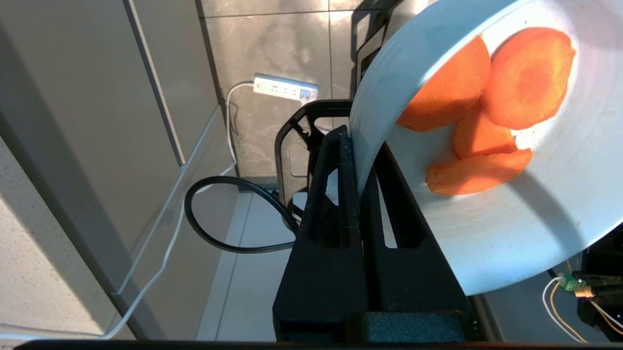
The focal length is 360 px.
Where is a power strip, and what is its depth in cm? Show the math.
Position in the image: (276, 86)
Edge pixels: (253, 83), (318, 96)
Span in the image = sqrt((318 - 253)**2 + (96 - 83)**2) = 66 px
True span ~ 21.2 cm
Depth = focal length * true span / span in the image = 360 * 21.2 / 66 = 115.6 cm
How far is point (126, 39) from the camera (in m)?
0.62
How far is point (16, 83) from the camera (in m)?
0.39
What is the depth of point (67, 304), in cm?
45.7
